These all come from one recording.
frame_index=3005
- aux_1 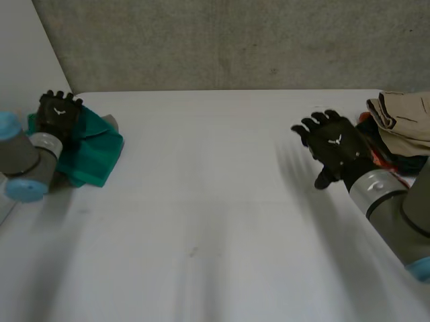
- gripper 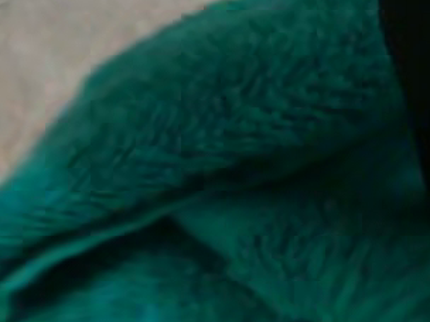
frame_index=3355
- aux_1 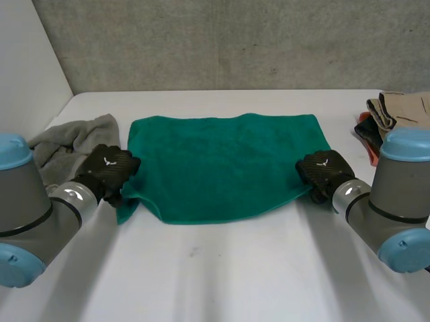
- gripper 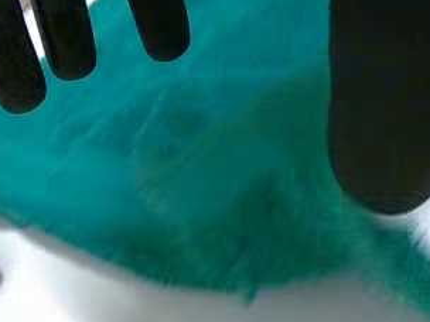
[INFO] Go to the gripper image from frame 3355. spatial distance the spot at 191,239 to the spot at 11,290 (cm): 10.8
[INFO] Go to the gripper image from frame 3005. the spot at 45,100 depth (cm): 47.4
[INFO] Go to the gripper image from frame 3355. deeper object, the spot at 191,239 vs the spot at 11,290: spot at 11,290
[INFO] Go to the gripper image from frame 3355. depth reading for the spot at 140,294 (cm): 22.3
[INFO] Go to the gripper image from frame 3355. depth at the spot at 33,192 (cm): 32.3
